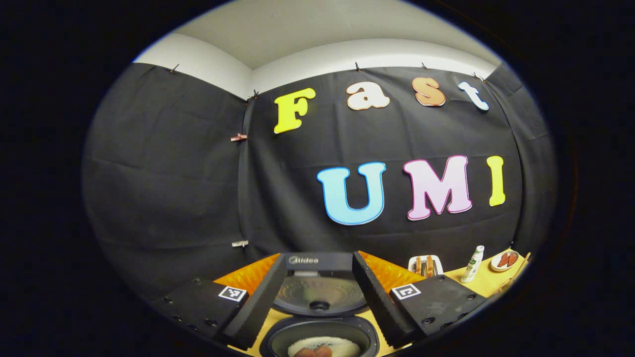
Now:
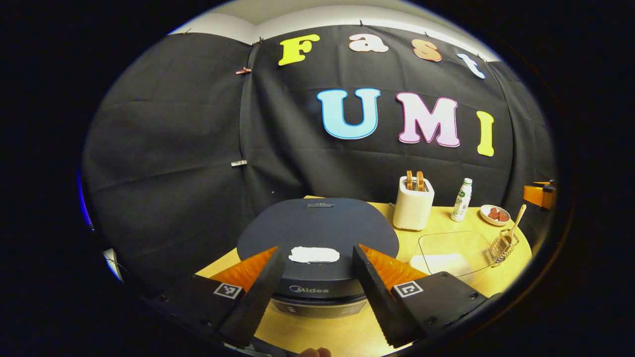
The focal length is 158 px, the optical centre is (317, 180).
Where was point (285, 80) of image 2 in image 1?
[283, 153]
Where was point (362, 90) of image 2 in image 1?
[365, 166]
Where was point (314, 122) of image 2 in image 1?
[316, 205]
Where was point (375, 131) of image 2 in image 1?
[382, 213]
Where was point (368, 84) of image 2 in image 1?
[371, 156]
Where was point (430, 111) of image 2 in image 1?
[440, 177]
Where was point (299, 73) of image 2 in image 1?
[297, 145]
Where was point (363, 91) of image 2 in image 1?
[367, 167]
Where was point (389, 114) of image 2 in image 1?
[395, 189]
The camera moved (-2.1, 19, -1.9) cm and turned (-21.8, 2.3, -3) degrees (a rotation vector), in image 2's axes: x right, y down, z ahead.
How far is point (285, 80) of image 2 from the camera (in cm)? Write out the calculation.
In image 1: (283, 153)
Lens distortion: too large to triangulate
Estimated depth ≈ 74.5 cm
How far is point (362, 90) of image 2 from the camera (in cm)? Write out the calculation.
In image 1: (365, 166)
Lens distortion: too large to triangulate
Estimated depth ≈ 65.8 cm
